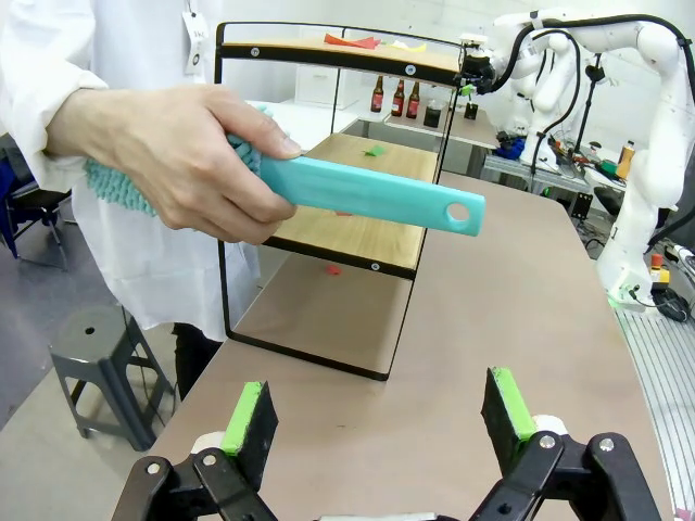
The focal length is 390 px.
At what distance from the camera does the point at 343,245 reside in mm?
381

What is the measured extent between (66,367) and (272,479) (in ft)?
3.208

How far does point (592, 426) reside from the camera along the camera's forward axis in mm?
409

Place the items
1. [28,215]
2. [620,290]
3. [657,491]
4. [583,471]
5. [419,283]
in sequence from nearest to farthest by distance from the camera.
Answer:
[583,471]
[657,491]
[419,283]
[620,290]
[28,215]

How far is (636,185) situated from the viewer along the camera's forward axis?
792mm

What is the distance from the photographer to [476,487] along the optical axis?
342 millimetres

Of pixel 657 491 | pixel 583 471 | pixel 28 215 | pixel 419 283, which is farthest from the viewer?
pixel 28 215

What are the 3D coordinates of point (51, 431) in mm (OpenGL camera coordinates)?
(-1100, -601, -1051)

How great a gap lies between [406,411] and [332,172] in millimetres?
303

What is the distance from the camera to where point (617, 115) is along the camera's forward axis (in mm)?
2709

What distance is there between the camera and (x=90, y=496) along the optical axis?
90.5 cm

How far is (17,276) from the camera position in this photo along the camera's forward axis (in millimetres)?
1627

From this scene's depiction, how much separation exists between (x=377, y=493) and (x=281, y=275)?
36.5 cm

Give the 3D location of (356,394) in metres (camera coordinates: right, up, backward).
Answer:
(0.005, -0.144, -0.431)

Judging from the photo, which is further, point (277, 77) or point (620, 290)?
point (277, 77)

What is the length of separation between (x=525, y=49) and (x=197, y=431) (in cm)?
109.0

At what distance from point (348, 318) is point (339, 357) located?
0.074 m

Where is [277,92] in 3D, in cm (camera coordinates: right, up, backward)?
(-45.5, 106.4, -221.9)

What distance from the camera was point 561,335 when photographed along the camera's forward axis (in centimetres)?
55.3

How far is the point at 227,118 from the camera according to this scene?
0.207 m

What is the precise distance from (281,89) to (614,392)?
7.779ft

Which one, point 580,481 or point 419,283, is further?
point 419,283

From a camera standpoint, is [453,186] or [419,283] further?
[453,186]
